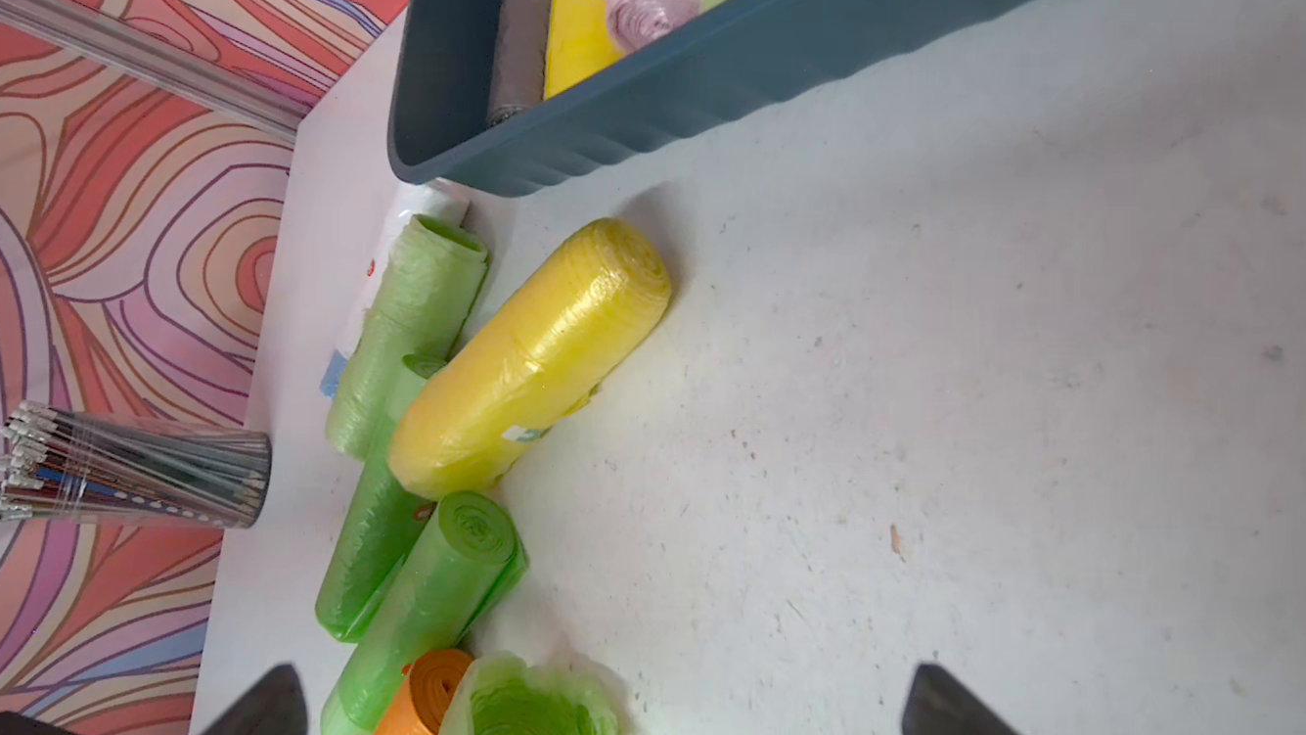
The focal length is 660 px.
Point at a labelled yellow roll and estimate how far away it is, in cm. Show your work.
Pixel: (572, 321)
Opposite edges: (485, 324), (573, 410)
Size in pixels = √((573 − 485)² + (410 − 324)²) = 123 px
True size ≈ 5.2 cm
Distance = focal length × true size / size in pixels = 660 × 5.2 / 123 = 27.9 cm
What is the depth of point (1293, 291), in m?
0.140
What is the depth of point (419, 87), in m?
0.366
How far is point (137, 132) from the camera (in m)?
0.723
